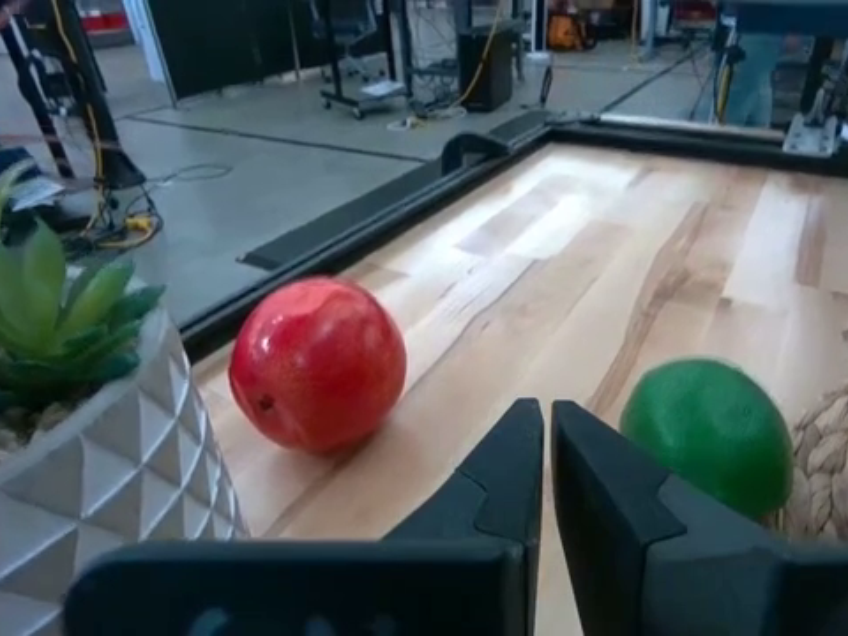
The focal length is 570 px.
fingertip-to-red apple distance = 163 mm
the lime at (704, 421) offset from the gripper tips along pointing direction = 91 mm
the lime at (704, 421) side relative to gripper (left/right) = Right
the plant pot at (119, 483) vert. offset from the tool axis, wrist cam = Down 38 mm
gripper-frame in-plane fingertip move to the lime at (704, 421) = Right 67 mm and down 50 mm
